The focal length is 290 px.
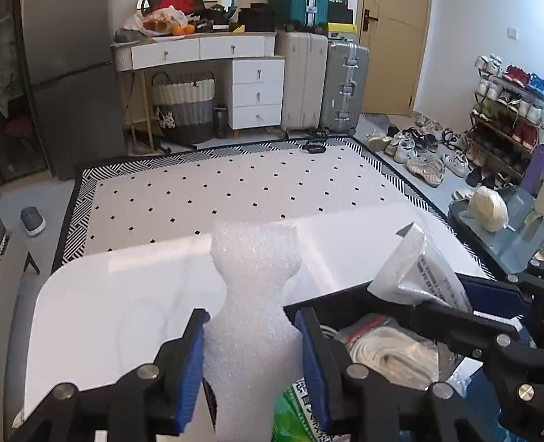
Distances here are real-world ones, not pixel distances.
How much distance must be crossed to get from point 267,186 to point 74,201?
1.033m

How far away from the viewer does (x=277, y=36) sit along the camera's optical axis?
62.28 inches

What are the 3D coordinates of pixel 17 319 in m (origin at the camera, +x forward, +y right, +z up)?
(0.701, -0.921, -0.343)

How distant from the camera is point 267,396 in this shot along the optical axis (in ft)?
0.291

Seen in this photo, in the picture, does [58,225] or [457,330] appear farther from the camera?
[58,225]

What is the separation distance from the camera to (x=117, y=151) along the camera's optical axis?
1541mm

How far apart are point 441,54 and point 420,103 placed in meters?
0.650

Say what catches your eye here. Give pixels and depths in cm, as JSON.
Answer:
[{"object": "green packet", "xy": [293, 424], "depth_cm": 14.5}]

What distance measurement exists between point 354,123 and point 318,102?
0.369 meters

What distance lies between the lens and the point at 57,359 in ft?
0.650

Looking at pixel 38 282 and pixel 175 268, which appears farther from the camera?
pixel 38 282

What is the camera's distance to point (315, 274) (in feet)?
1.026

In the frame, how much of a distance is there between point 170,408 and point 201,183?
1.459 meters

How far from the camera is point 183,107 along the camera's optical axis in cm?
164.1

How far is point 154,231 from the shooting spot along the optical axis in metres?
1.166

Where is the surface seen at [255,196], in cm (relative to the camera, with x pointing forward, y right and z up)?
(139.3, -7.7, 11.8)

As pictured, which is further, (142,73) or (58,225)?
(142,73)

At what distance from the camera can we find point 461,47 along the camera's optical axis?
1.933 m
